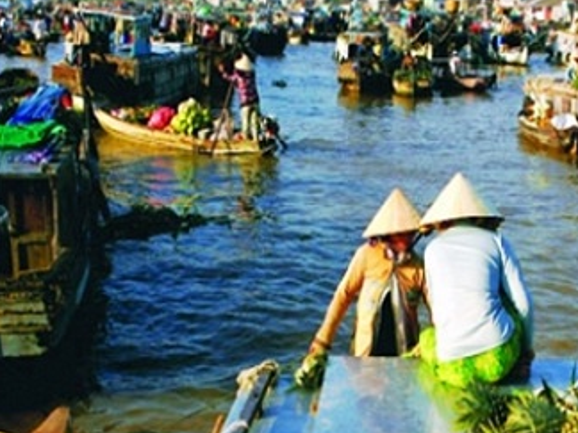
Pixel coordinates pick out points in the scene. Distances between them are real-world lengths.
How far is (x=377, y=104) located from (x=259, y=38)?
22232 millimetres

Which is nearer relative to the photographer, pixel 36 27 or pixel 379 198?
pixel 379 198

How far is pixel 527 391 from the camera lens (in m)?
4.21

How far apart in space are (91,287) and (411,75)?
25653 millimetres

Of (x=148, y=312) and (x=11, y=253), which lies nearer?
(x=11, y=253)

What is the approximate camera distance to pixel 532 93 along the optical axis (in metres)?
28.6

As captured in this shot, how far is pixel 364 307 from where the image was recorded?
5.69 metres

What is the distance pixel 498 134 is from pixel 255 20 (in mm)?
51458

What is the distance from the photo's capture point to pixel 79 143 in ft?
44.9

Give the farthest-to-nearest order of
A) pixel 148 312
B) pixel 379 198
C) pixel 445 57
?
pixel 445 57 > pixel 379 198 > pixel 148 312

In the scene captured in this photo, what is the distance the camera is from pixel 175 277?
13554 mm

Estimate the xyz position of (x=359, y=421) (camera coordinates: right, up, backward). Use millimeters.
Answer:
(307, -897, -4130)

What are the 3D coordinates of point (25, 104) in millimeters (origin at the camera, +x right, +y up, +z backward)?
(-3421, 1464, -12928)

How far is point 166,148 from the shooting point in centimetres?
2274

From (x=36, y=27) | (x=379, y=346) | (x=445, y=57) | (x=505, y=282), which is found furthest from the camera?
(x=36, y=27)

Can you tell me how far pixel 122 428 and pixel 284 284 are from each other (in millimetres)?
4815

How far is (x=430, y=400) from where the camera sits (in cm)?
430

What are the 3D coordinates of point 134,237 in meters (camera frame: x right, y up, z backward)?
(-2.44, -0.35, -15.46)

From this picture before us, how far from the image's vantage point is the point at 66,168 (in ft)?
35.1

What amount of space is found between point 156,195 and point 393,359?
574 inches

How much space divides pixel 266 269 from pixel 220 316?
84.6 inches

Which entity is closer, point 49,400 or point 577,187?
point 49,400

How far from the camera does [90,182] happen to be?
13.7 meters
